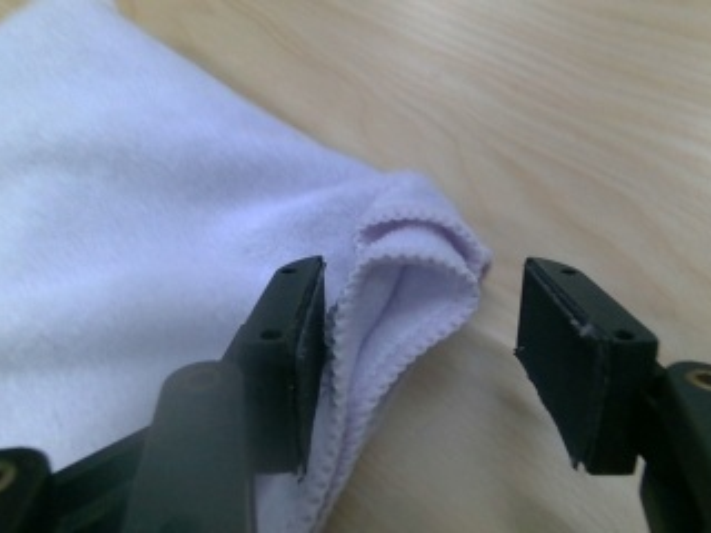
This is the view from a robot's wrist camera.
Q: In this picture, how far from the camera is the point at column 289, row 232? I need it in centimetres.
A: 12.8 centimetres
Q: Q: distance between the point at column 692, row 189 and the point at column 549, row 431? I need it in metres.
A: 0.088 metres
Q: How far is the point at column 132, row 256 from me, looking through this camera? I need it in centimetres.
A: 13.1 centimetres
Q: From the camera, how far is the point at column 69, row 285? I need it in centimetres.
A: 12.6 centimetres
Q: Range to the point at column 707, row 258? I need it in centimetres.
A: 13.0 centimetres
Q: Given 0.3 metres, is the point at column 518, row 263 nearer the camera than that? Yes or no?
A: Yes
